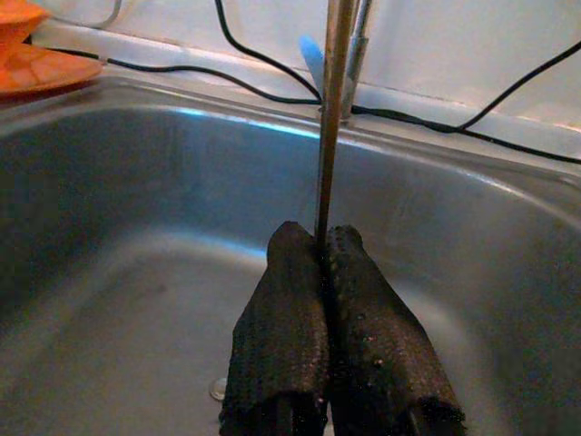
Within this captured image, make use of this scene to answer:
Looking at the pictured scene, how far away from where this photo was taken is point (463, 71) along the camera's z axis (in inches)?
16.34

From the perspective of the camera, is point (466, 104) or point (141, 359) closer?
point (141, 359)

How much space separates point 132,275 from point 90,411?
5.49 inches

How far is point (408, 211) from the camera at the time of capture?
15.13 inches

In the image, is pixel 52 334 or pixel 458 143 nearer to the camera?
pixel 52 334

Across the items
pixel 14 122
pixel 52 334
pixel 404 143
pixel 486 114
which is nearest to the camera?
pixel 14 122

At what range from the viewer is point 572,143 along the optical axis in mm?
421

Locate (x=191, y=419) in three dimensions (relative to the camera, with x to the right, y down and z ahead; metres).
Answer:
(-0.081, 0.168, 0.295)

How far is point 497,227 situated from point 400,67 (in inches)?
8.31

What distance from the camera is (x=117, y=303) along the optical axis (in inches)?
14.38

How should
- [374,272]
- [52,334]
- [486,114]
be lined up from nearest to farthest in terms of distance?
[374,272]
[52,334]
[486,114]

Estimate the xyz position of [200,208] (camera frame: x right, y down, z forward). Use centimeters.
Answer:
(-10.4, -0.5, 42.2)

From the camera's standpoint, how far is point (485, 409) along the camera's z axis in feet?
1.06

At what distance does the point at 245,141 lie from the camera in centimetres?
38.3

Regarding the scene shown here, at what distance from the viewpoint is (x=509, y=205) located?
341mm

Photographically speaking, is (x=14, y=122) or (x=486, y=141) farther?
(x=486, y=141)

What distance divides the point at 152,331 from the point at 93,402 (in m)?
0.08

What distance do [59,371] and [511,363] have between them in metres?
0.39

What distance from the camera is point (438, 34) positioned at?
0.40 meters

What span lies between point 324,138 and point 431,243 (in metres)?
0.35

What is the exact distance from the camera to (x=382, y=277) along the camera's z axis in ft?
0.24

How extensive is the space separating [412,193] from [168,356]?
287 mm

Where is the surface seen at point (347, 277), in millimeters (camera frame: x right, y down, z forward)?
(11, 13, 72)
